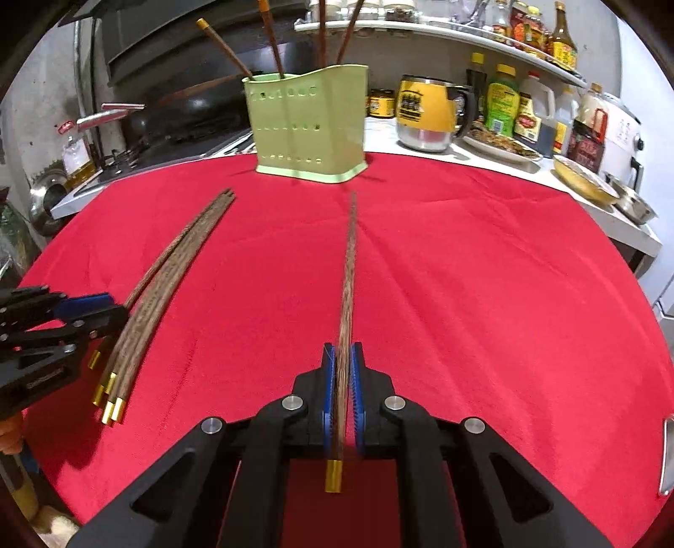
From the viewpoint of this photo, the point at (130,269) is 0.190 m away.
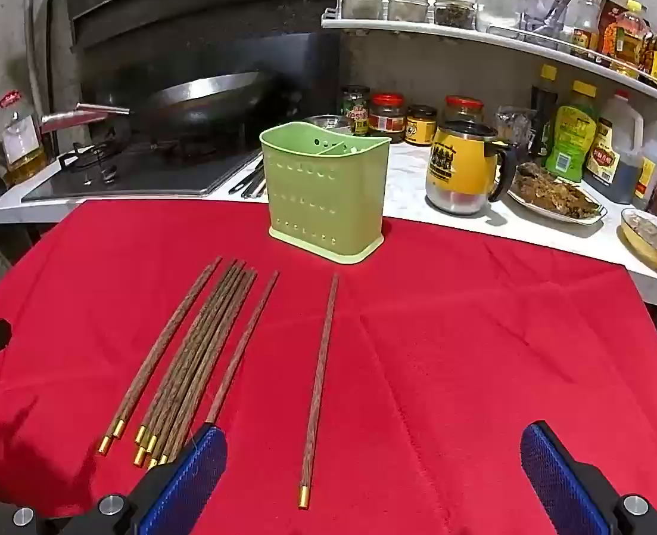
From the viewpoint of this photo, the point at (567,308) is 0.355 m away.
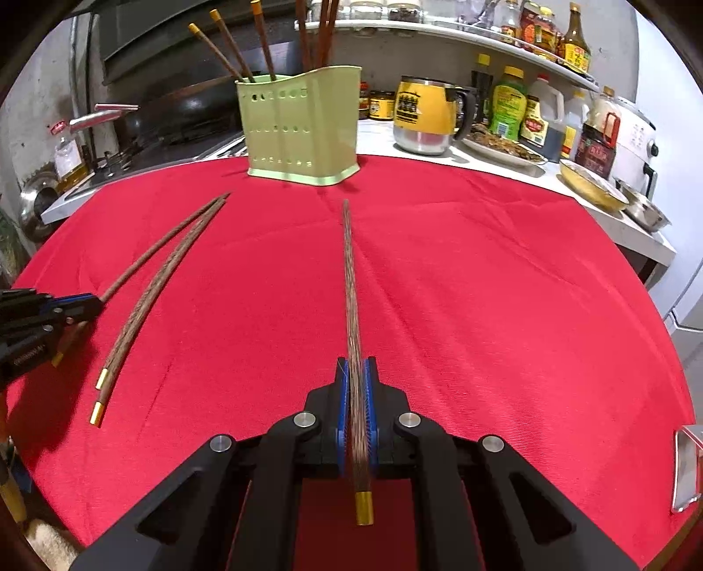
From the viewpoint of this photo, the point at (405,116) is 0.347 m away.
